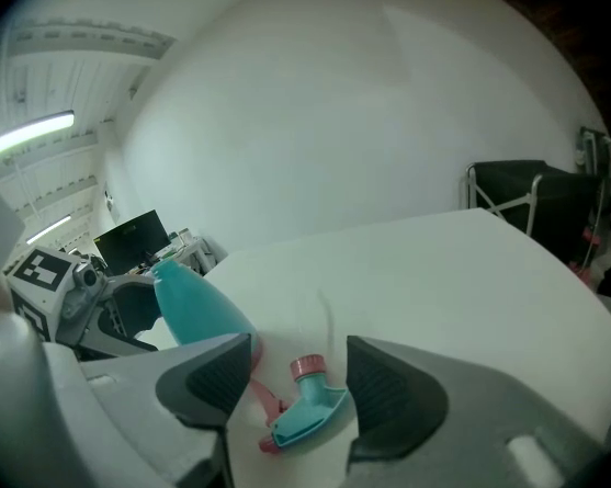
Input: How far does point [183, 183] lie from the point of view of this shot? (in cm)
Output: 132.0 cm
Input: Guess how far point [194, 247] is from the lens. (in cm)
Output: 133.0 cm
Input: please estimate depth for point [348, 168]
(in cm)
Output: 97.4 cm
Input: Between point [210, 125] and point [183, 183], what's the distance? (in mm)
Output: 624 mm
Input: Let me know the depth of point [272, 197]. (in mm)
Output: 1191 mm
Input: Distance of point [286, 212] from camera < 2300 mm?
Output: yep
